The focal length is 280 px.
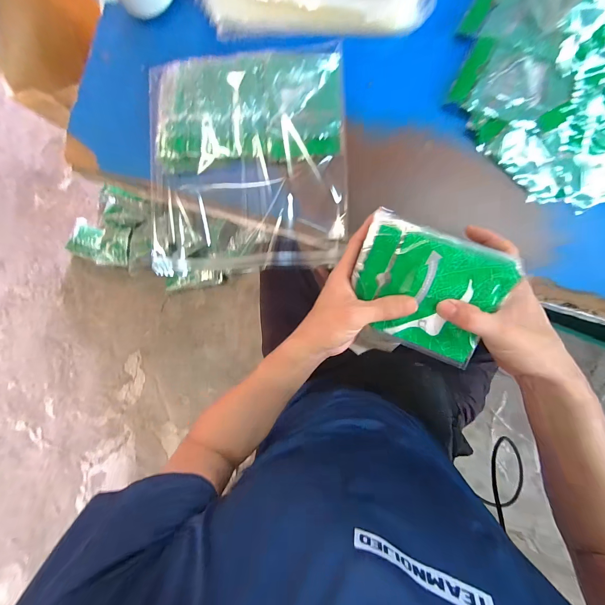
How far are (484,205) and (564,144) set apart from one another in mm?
120

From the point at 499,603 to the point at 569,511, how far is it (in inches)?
8.34

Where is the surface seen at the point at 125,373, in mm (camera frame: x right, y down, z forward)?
(-825, 333, 1302)

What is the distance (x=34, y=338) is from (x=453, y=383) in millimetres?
1797

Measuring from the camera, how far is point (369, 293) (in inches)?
11.26

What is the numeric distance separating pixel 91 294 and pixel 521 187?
1555mm

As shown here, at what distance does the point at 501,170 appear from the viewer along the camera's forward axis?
1.213 ft

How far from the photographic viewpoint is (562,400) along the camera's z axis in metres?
0.258

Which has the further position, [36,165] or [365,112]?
[36,165]

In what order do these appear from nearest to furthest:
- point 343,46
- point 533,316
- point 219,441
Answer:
point 533,316 → point 219,441 → point 343,46

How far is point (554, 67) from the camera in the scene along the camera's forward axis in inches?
14.00

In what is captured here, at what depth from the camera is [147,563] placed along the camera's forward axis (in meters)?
0.181

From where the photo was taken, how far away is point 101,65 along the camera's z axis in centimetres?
44.5

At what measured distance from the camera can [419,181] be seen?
39.2 centimetres

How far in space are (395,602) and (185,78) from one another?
0.615 metres

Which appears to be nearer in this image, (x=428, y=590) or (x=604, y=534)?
(x=428, y=590)

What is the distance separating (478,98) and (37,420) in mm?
2117

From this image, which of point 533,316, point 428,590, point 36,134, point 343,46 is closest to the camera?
point 428,590

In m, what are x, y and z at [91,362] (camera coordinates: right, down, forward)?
(-1.003, 0.285, 1.324)

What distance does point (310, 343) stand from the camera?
11.88 inches

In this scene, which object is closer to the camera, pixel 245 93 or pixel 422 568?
pixel 422 568

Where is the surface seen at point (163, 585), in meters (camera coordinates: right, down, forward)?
(-0.085, 0.173, 0.170)

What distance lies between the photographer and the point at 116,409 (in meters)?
1.289
